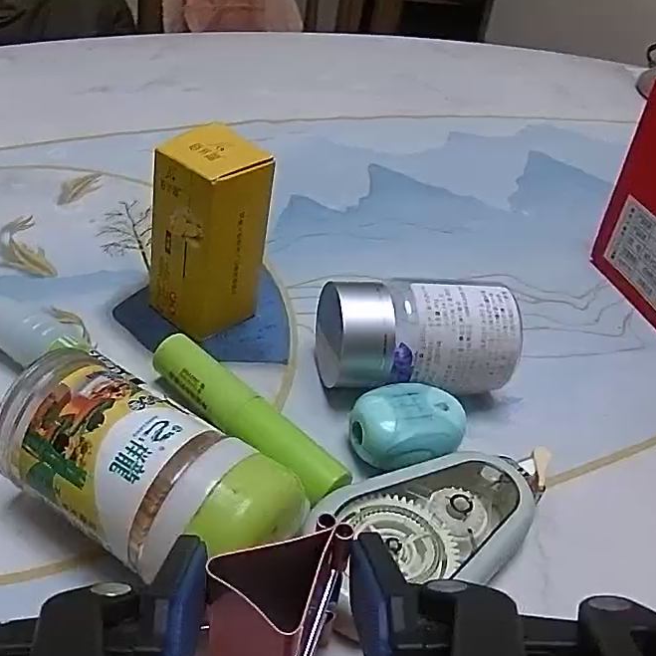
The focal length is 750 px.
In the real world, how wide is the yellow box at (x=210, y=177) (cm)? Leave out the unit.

4

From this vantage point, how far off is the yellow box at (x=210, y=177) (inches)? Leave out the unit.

10

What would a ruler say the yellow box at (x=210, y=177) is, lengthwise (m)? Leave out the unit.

0.08

